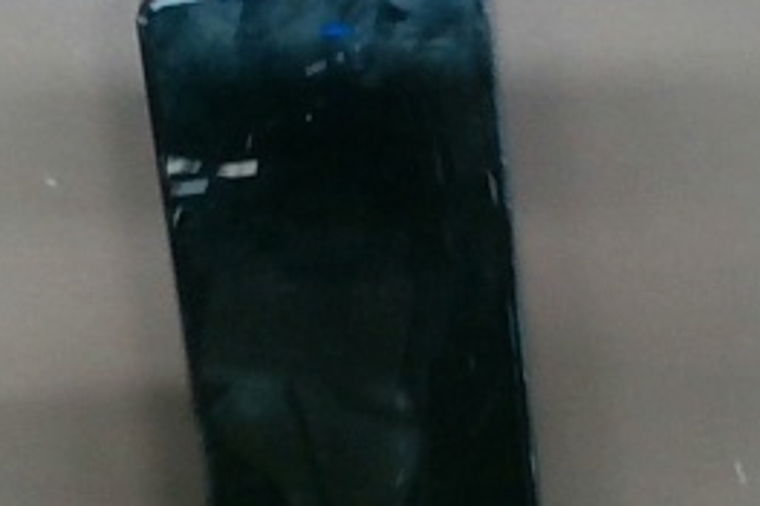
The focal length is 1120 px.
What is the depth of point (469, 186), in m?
0.219
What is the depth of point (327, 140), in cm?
21.8
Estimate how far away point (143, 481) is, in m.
0.245
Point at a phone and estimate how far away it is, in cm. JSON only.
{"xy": [327, 137], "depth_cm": 21.8}
